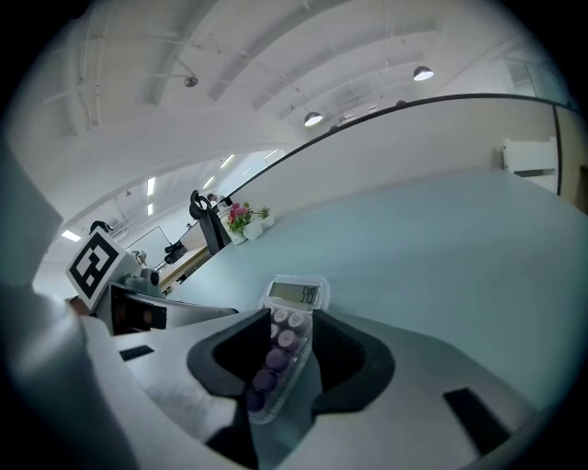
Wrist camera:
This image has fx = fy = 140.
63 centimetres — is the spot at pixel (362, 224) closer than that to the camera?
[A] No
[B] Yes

[B] Yes

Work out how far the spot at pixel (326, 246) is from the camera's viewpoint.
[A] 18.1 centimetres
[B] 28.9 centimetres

[B] 28.9 centimetres

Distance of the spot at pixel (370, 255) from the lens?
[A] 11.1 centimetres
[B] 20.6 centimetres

[B] 20.6 centimetres

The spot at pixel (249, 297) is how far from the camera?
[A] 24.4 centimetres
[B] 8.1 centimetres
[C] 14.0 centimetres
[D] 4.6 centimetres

[A] 24.4 centimetres

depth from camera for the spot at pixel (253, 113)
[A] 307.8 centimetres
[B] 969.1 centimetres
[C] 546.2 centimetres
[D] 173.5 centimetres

[A] 307.8 centimetres

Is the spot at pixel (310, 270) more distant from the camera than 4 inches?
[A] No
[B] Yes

[B] Yes

